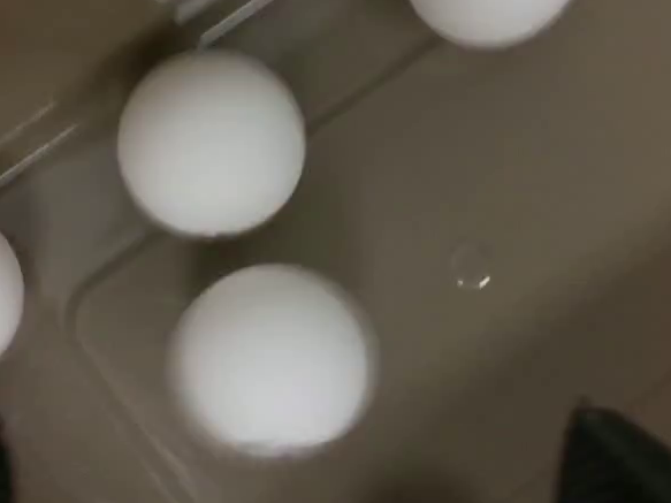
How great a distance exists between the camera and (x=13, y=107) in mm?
218

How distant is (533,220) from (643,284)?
0.03 meters

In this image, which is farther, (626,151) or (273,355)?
(626,151)

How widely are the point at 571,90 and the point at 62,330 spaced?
13.6 cm

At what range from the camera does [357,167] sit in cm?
24.8

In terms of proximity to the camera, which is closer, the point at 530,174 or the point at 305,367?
the point at 305,367

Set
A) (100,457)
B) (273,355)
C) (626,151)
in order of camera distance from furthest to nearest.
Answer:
1. (626,151)
2. (100,457)
3. (273,355)

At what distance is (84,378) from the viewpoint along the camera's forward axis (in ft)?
0.77

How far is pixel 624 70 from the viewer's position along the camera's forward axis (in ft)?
0.86

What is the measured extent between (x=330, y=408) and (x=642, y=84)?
0.12m

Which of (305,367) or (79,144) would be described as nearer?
(305,367)

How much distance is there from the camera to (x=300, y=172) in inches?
8.86

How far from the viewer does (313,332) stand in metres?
0.21

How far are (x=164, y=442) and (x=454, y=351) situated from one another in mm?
71

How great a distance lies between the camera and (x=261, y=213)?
219 mm

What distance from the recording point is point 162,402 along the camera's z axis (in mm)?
236

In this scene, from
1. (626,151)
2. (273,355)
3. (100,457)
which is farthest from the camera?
(626,151)

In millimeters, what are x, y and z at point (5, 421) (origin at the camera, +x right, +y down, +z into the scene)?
(-74, 38, 229)

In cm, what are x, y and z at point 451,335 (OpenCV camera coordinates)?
(2.7, 2.0, 24.9)

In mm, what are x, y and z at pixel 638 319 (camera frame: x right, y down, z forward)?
(73, 16, 258)

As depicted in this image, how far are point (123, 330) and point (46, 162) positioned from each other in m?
0.04

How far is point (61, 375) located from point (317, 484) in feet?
0.21

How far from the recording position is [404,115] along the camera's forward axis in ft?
0.82
